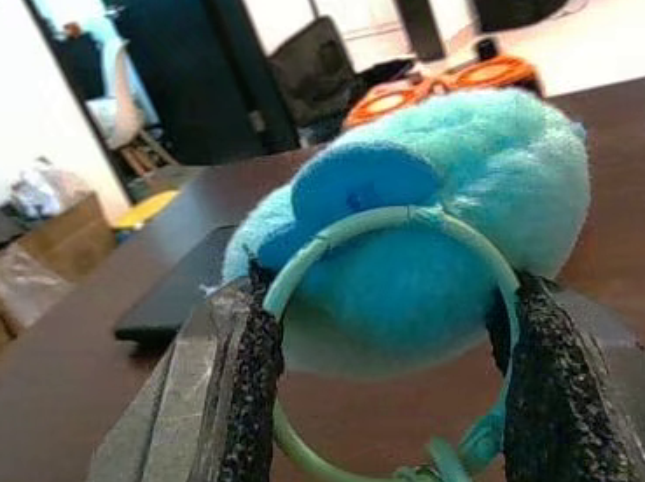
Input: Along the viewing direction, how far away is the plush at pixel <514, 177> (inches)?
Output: Around 4.4 inches
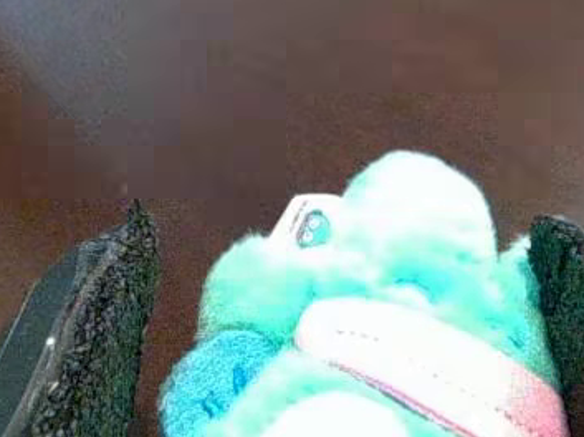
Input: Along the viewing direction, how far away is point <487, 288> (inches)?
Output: Around 4.1 inches
